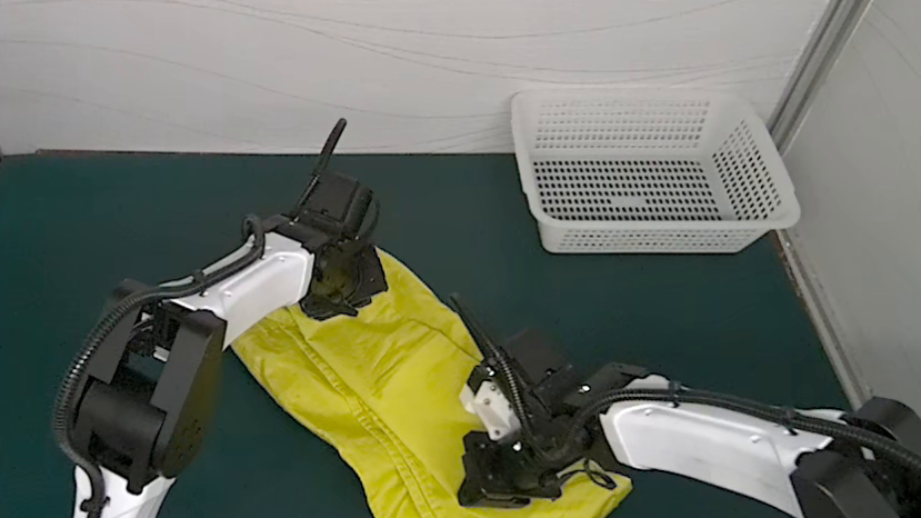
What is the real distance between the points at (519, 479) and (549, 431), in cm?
12.9
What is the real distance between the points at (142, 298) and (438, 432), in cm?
44.7
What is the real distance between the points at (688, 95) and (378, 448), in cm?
70.0
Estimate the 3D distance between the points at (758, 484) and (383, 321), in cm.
54.4
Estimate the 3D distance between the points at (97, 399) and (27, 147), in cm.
77.0
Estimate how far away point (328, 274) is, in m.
0.801
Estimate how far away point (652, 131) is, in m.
1.219
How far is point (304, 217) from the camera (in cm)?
84.9
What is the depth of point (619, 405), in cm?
63.3
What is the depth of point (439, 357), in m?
0.968
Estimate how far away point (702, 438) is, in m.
0.570
